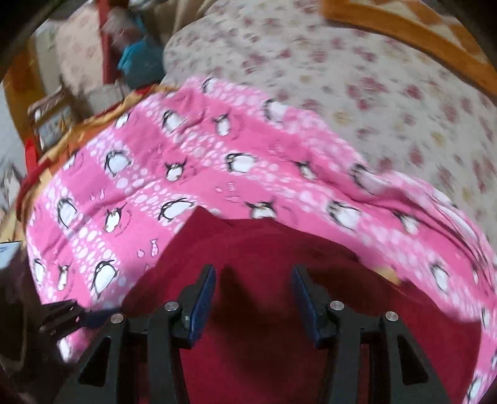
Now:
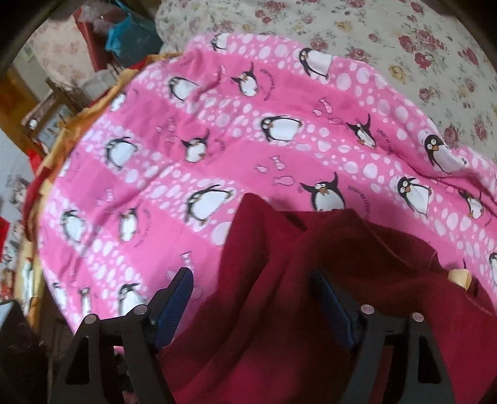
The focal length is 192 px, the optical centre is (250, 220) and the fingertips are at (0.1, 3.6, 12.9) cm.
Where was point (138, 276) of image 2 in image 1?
[114, 255]
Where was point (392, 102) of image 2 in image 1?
[328, 141]
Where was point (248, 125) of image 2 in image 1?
[216, 158]
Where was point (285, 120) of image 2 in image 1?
[245, 156]
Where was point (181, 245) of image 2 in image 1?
[151, 235]
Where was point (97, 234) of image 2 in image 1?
[84, 223]
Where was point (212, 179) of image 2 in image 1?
[182, 194]
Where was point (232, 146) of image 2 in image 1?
[201, 173]
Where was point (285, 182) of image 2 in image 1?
[233, 200]
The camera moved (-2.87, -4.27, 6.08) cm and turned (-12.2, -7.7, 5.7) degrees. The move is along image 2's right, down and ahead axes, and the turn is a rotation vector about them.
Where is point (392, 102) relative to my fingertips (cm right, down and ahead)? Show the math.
In image 1: (328, 141)
Lens distortion: too large to triangulate
Depth by eye: about 13.4 cm
Right of the camera: about 15.4 cm
Down from the camera: about -12.7 cm
Offset = (right, down, depth) - fingertips = (15.4, -12.7, 13.4) - (0.1, 3.6, 12.9) = (15.3, -16.3, 0.5) cm
Would the fingertips close on that exact spot? no
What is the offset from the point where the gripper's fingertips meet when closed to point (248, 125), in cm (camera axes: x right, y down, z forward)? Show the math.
In image 1: (216, 158)
Lens distortion: too large to triangulate
Depth by eye: about 24.2 cm
Right of the camera: about -0.3 cm
Down from the camera: about -13.1 cm
Offset = (right, down, depth) - fingertips = (-0.3, -13.1, 24.2) - (0.1, 3.6, 12.9) = (-0.4, -16.7, 11.3) cm
Would the fingertips close on that exact spot? no
